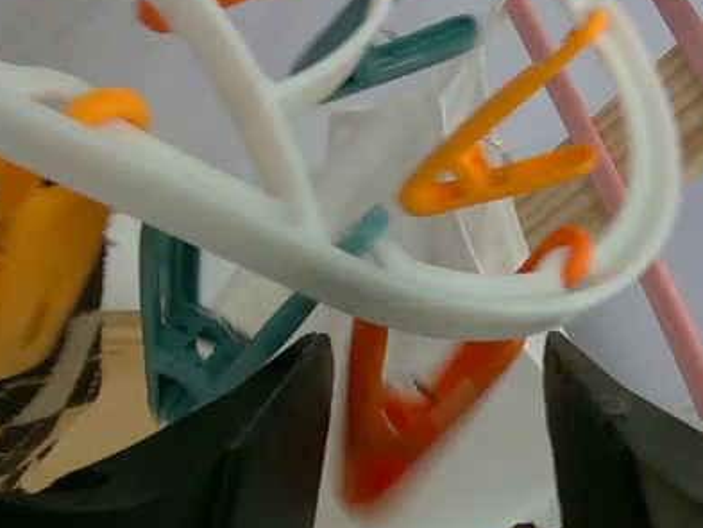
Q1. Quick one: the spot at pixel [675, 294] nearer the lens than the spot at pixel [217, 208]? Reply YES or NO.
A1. NO

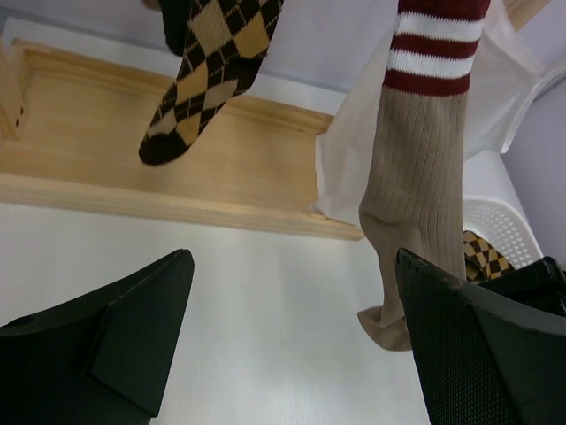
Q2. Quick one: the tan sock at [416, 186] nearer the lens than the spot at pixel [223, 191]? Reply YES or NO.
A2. YES

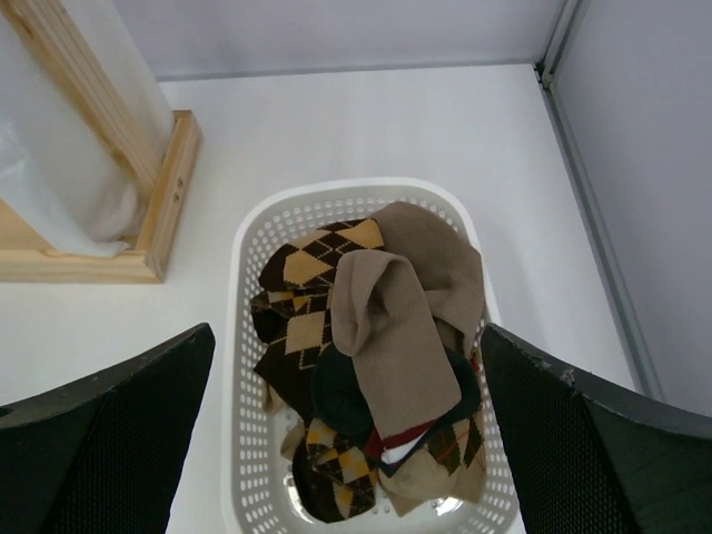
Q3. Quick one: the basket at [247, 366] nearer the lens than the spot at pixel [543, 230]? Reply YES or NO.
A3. YES

